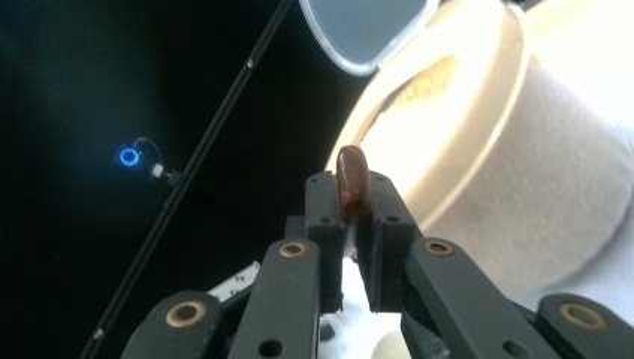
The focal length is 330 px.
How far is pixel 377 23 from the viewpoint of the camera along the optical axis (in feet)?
0.88

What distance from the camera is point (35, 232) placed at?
99.8 centimetres

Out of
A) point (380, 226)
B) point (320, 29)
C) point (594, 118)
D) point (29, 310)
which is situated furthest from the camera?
point (29, 310)

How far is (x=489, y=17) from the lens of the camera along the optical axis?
0.587 feet

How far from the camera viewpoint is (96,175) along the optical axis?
3.498ft

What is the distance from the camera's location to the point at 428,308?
62 mm

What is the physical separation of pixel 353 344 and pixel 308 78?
3.664 feet

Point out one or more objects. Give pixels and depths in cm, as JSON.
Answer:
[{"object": "handle", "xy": [352, 183], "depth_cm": 8.7}]

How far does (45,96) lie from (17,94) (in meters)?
0.07

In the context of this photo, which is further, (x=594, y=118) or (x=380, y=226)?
(x=594, y=118)

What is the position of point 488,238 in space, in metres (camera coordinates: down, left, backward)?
(0.034, -0.098, -0.184)

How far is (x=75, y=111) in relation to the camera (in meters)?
1.05

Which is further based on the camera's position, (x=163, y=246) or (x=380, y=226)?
(x=163, y=246)

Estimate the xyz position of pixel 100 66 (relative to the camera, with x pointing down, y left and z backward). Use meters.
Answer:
(-0.377, 0.723, -1.082)

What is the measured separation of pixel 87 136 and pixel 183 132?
295 millimetres

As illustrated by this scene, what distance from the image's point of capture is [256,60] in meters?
1.27

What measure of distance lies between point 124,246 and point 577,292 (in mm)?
1195

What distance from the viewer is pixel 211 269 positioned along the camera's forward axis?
45.58 inches
